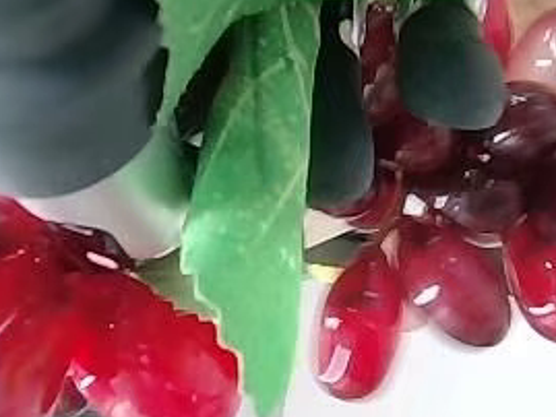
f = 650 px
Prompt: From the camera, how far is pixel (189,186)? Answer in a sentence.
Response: I'd say 95 mm.

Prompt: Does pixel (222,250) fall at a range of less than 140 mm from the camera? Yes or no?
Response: yes

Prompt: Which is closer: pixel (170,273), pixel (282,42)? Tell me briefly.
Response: Pixel (282,42), I think.

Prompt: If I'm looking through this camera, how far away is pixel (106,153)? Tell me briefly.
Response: About 72 mm.

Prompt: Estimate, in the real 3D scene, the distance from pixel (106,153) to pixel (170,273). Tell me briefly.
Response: approx 41 mm

